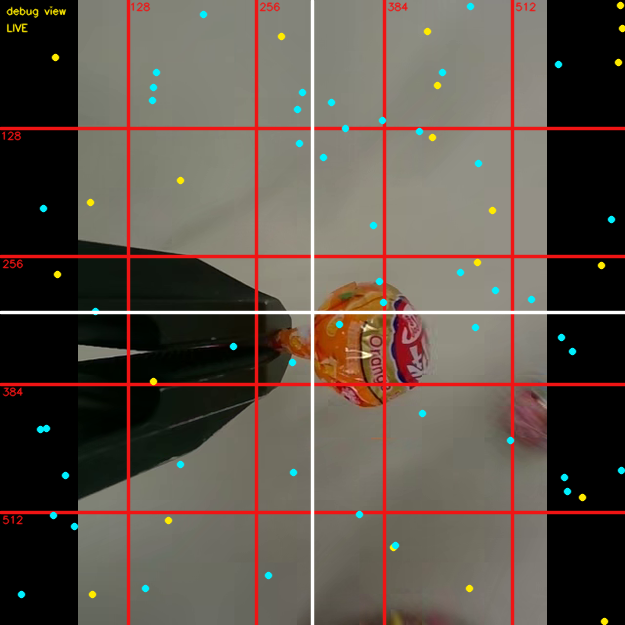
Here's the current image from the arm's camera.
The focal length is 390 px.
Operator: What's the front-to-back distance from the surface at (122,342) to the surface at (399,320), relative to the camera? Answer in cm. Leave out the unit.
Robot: 2.1
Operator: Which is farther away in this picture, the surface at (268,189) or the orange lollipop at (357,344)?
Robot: surface at (268,189)
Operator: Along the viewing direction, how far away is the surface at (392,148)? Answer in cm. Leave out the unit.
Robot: 12.7
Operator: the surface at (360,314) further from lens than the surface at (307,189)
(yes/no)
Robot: No
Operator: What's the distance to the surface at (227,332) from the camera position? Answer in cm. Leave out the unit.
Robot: 7.1
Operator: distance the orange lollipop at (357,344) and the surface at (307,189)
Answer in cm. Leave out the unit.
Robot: 6.7
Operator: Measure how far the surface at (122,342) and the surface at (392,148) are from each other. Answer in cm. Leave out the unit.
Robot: 10.4
